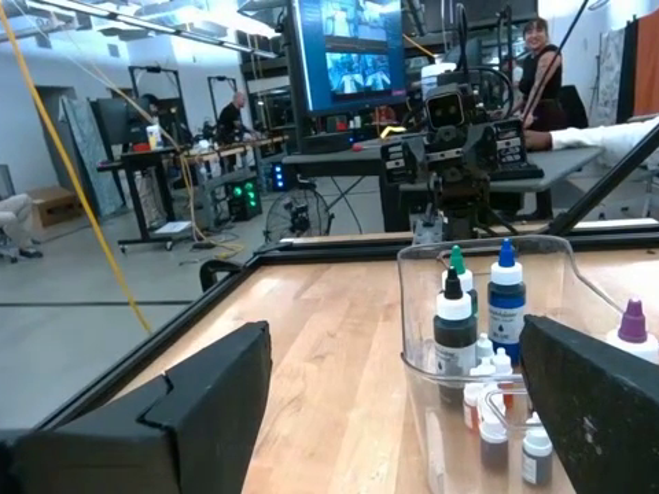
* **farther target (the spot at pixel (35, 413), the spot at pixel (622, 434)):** The spot at pixel (35, 413)
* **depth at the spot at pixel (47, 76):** 5.1 metres
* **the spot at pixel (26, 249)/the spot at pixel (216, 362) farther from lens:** The spot at pixel (26, 249)
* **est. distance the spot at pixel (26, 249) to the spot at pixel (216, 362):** 5.6 metres
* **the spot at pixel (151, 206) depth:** 4.7 metres
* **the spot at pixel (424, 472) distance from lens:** 0.3 metres
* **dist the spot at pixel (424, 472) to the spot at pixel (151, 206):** 4.8 metres
